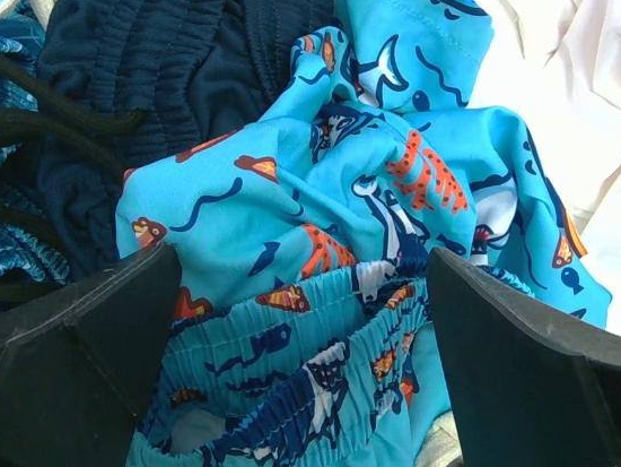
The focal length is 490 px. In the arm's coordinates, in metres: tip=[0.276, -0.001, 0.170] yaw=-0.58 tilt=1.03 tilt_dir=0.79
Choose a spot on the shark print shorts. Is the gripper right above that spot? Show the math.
Shark print shorts: pixel (304, 209)
Spot straight below the gripper: (289, 255)
Offset right in the image ≈ 0.008 m
Offset up in the image ≈ 0.016 m
Image right, in the arm's axes = (cos(yaw), sin(yaw)) = (cos(-0.58), sin(-0.58)) = (0.836, -0.548)
Image up, in the arm's axes = (-sin(yaw), cos(yaw)) = (0.548, 0.836)
Move = offset right * image right + offset up * image up = 0.008 * (0.836, -0.548) + 0.016 * (0.548, 0.836) = (0.015, 0.009) m
Target = tip + move = (0.276, -0.001) + (0.015, 0.009) = (0.291, 0.008) m
Distance to move = sqrt(0.015^2 + 0.009^2) = 0.017 m
Lined up (within 0.02 m)? 0.017 < 0.02, so yes
